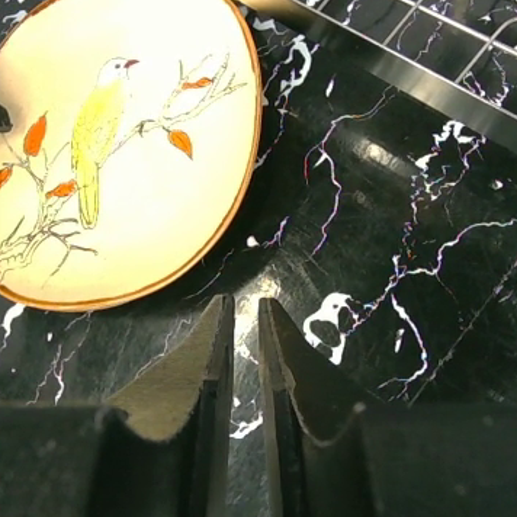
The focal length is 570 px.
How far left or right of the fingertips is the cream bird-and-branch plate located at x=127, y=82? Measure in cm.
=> Left: 7.0 cm
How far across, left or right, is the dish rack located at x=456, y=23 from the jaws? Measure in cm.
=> Right: 11.1 cm
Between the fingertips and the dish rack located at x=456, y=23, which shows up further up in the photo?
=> The dish rack located at x=456, y=23
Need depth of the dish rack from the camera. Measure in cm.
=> ~29.9 cm
